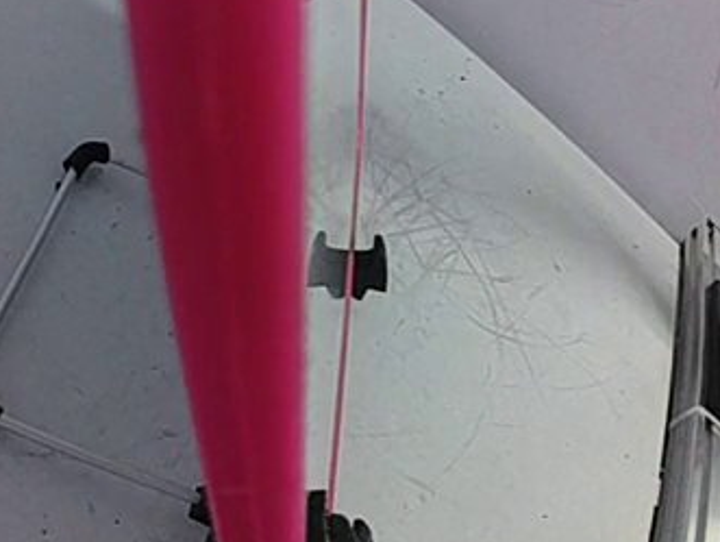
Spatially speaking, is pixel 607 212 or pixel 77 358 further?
pixel 607 212

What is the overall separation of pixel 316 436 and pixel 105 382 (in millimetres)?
101

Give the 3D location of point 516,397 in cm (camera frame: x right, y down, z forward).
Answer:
(9.3, 7.6, 43.0)

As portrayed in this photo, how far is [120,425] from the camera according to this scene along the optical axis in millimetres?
274

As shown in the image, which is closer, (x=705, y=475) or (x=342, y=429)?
(x=342, y=429)

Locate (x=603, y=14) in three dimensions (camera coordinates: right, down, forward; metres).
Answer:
(0.249, -0.249, 0.684)

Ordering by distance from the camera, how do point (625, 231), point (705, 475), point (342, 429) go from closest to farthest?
point (342, 429)
point (705, 475)
point (625, 231)

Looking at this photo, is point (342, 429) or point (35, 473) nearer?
point (35, 473)

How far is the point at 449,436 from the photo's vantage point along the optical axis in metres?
0.380

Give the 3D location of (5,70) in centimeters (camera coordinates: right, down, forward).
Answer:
(-18.5, -10.1, 34.5)

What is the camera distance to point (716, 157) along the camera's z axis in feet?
2.318

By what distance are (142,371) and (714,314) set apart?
20.33 inches

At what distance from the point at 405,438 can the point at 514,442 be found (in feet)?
0.254

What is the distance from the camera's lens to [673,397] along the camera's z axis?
536 mm

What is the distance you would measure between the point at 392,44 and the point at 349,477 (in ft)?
1.375

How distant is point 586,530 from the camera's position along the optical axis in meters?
0.392

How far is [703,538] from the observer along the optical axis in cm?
42.7

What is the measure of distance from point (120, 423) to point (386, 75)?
1.300 ft

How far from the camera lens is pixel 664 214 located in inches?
29.84

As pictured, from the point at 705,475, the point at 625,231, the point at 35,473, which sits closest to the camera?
the point at 35,473

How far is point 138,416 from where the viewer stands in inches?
11.07

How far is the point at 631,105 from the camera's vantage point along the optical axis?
716mm

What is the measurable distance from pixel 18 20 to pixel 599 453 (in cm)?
43.4
